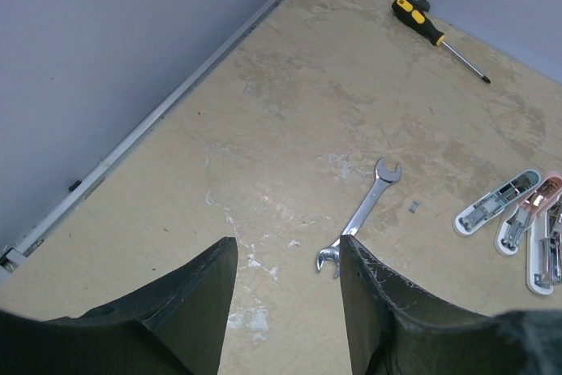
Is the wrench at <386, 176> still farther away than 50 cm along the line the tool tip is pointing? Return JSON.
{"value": false}

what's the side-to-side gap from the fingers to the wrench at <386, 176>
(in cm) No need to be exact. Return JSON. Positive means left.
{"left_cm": -11}

